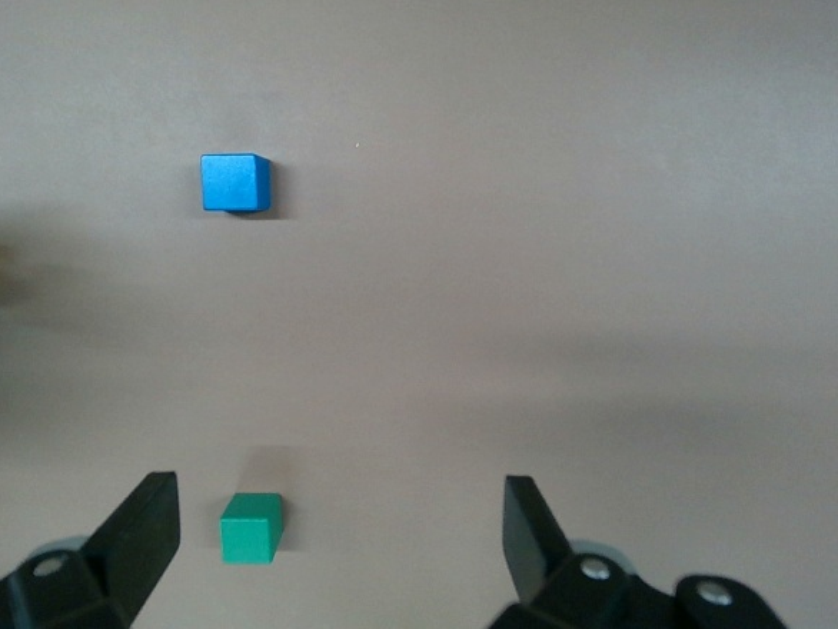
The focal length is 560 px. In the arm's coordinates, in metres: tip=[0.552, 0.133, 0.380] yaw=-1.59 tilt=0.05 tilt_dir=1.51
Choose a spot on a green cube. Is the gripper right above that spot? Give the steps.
Green cube: pixel (252, 518)
Spot straight below the gripper: (389, 304)
Error right in the picture ≈ -0.134 m
Error up in the picture ≈ -0.206 m
Picture right, in the arm's axes = (cos(yaw), sin(yaw)) = (cos(-1.59), sin(-1.59)) = (-0.019, -1.000)
Picture up, in the arm's axes = (-sin(yaw), cos(yaw)) = (1.000, -0.019)
Move = error right * picture right + error up * picture up = -0.134 * (-0.019, -1.000) + (-0.206) * (1.000, -0.019) = (-0.203, 0.138) m
Goal = tip + move = (0.552, 0.133) + (-0.203, 0.138) = (0.349, 0.271) m
Length of the move = sqrt((-0.203)^2 + 0.138^2) = 0.245 m
Lined up (within 0.02 m)? 0.245 >= 0.02, so no
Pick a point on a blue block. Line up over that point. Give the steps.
Blue block: pixel (235, 177)
Spot straight below the gripper: (389, 304)
Error right in the picture ≈ -0.131 m
Error up in the picture ≈ 0.120 m
Picture right, in the arm's axes = (cos(yaw), sin(yaw)) = (cos(-1.59), sin(-1.59)) = (-0.019, -1.000)
Picture up, in the arm's axes = (-sin(yaw), cos(yaw)) = (1.000, -0.019)
Move = error right * picture right + error up * picture up = -0.131 * (-0.019, -1.000) + 0.120 * (1.000, -0.019) = (0.122, 0.129) m
Goal = tip + move = (0.552, 0.133) + (0.122, 0.129) = (0.674, 0.262) m
Length of the move = sqrt(0.122^2 + 0.129^2) = 0.178 m
Lined up already (within 0.02 m)? 0.178 >= 0.02, so no
